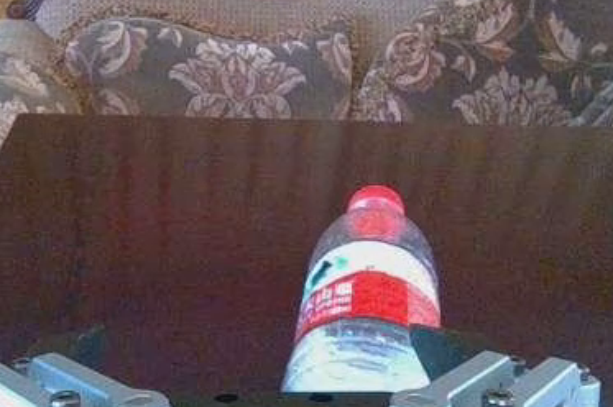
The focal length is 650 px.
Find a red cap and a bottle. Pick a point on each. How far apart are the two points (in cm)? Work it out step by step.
Red cap: at (372, 194), depth ≈ 36.3 cm
Bottle: at (372, 284), depth ≈ 26.6 cm
Gap across the image ≈ 4.2 cm
Depth gap = 36.3 - 26.6 = 9.7 cm
Distance = √(gap across the image² + depth gap²) = √(4.2² + 9.7²) = 10.6 cm
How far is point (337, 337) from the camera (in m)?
0.245
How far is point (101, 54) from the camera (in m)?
1.381
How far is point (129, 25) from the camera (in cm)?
140.3
